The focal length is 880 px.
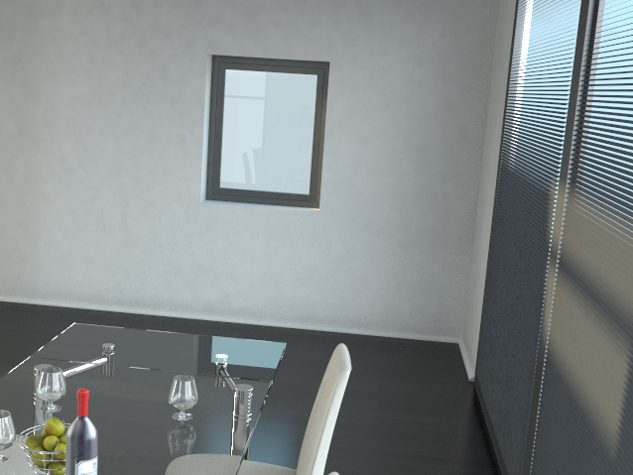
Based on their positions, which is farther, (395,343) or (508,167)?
(395,343)

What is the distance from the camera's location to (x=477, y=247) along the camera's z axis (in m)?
6.19

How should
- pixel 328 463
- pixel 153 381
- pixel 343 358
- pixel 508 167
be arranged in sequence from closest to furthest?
pixel 343 358, pixel 153 381, pixel 328 463, pixel 508 167

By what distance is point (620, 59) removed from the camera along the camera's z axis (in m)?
2.95

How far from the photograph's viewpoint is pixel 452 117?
20.9 feet

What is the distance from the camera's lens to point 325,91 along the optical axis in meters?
6.61

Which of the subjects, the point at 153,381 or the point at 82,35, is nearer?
the point at 153,381

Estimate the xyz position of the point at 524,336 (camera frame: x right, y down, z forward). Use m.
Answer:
(0.95, 0.45, 4.06)

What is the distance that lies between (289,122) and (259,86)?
13.7 inches

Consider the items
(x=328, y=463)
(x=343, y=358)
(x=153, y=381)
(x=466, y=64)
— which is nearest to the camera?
(x=343, y=358)

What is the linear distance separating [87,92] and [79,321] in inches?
67.4

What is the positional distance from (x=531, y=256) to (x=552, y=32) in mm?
1048

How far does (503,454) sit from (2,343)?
11.1 ft

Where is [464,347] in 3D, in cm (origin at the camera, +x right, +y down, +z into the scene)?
(107, 80, 641)

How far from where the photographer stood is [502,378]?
4.56 meters

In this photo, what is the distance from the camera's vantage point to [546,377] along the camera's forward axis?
3.53m

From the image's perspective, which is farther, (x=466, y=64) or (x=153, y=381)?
(x=466, y=64)

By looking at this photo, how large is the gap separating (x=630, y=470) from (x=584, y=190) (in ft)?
3.70

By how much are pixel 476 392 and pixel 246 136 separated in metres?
2.61

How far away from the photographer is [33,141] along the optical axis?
6636 mm

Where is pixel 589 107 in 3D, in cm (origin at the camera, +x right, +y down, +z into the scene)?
(101, -48, 332)

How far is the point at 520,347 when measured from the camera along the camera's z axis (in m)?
4.14

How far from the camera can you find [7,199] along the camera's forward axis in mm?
6730
